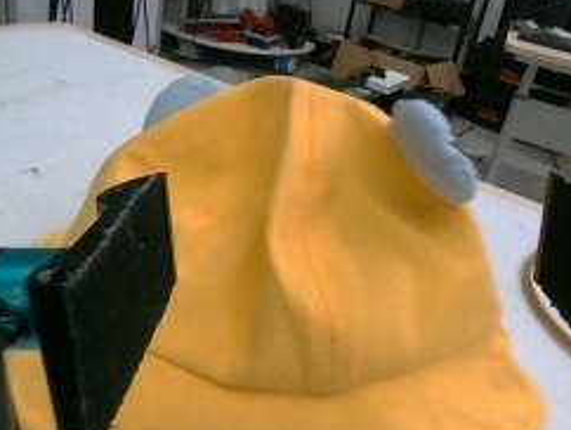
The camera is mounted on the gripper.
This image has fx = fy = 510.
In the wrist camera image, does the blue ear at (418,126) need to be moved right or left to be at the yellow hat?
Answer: left
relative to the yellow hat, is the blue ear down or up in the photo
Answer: up
